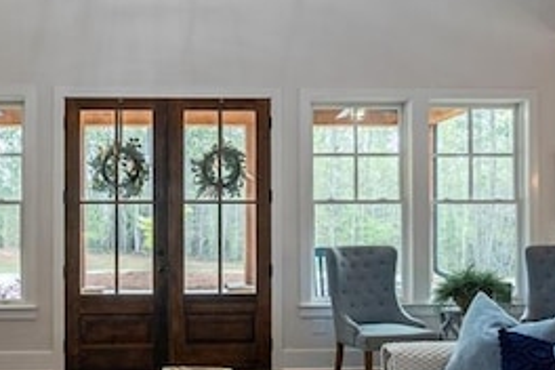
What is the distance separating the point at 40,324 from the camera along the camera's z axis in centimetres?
541

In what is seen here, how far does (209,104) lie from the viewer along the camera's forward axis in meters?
5.73

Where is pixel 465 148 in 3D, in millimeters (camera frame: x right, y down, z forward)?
(1558, -295, 6207)

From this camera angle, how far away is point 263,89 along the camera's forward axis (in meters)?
5.79

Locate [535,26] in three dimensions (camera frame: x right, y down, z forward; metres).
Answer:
(2.08, -1.29, 6.20)

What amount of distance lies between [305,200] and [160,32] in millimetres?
1817

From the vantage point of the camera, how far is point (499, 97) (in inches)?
241

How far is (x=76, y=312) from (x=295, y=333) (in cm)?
182

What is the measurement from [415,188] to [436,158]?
0.33 m

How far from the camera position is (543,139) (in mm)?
6177

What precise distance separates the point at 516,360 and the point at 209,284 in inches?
128

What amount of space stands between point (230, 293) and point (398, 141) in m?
1.91

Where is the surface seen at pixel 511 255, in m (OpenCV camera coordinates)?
(1.95, 0.61, 6.20)

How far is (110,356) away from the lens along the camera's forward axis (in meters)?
5.52

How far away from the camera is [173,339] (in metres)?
5.61

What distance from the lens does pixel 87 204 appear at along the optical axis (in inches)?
219

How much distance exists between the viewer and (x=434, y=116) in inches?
243

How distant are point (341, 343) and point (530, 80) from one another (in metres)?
2.75
